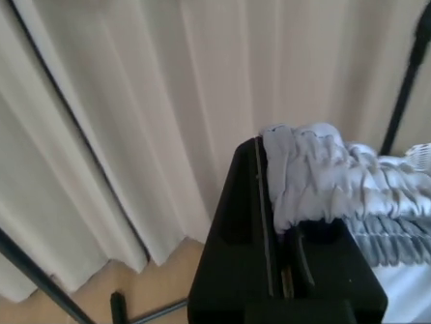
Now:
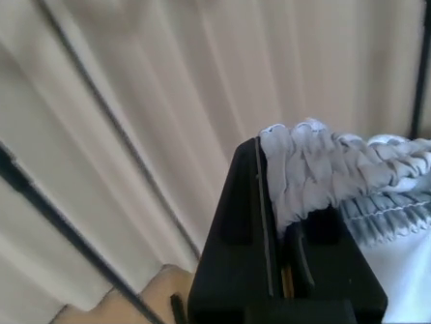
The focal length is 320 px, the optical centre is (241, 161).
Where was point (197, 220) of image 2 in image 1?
[150, 218]
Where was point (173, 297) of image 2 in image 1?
[115, 294]
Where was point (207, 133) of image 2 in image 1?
[171, 133]
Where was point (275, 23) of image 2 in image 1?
[259, 28]
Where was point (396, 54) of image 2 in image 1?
[375, 79]
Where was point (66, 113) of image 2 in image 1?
[11, 90]
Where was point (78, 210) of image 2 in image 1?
[16, 197]
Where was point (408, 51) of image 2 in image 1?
[386, 77]
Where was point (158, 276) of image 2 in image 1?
[103, 270]
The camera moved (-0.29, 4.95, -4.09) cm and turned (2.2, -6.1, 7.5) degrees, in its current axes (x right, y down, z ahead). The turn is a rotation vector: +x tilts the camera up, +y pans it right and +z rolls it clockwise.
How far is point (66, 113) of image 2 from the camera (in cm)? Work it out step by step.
In image 1: (11, 90)
Lens distortion: small
Without the rotation = (11, 90) rotated by (-2.2, 6.1, -7.5) degrees = (54, 133)
Disparity in y = 133 - 113 = 20 px
Pixels from centre = 133 - 161 = -28 px
Depth = (focal length * move down - pixels from centre * move ahead) / disparity = (320 * 4.95 - (-28) * (-4.09)) / 20 = (1584 - 114.52) / 20 = 1469.48 / 20 = 73.5 cm
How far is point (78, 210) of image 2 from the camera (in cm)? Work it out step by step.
In image 1: (16, 197)
Lens distortion: small
Without the rotation = (16, 197) rotated by (-2.2, 6.1, -7.5) degrees = (69, 232)
Disparity in y = 232 - 210 = 22 px
Pixels from centre = 232 - 161 = 71 px
Depth = (focal length * move down - pixels from centre * move ahead) / disparity = (320 * 4.95 - 71 * (-4.09)) / 22 = (1584 - (-290.39)) / 22 = 1874.39 / 22 = 85.2 cm
